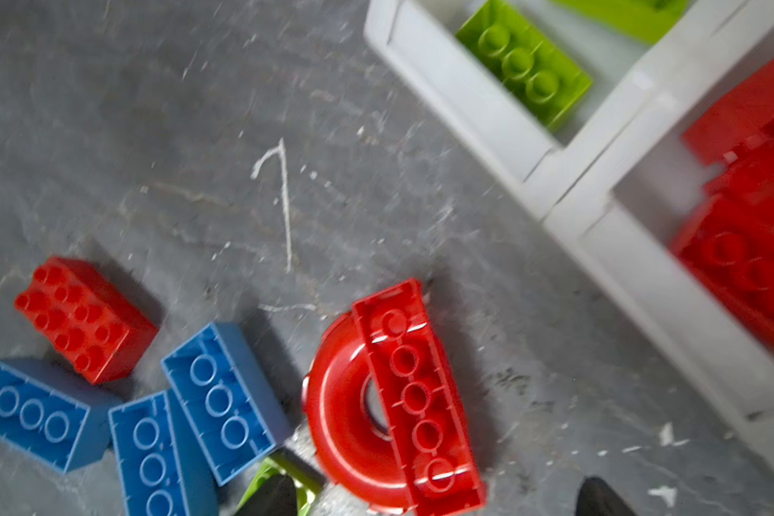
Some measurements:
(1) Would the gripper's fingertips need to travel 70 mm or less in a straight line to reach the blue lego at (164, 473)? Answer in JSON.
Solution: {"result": false}
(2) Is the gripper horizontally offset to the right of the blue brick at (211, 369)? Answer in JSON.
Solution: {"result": true}
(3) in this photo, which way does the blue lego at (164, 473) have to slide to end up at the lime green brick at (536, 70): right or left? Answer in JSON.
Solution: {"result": "right"}
